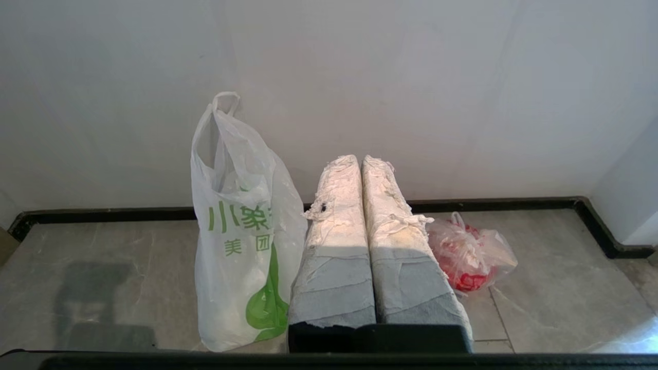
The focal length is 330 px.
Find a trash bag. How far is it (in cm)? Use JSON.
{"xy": [241, 226], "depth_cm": 65.6}
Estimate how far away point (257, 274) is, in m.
0.65
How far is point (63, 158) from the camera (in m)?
0.77
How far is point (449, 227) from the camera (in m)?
0.80
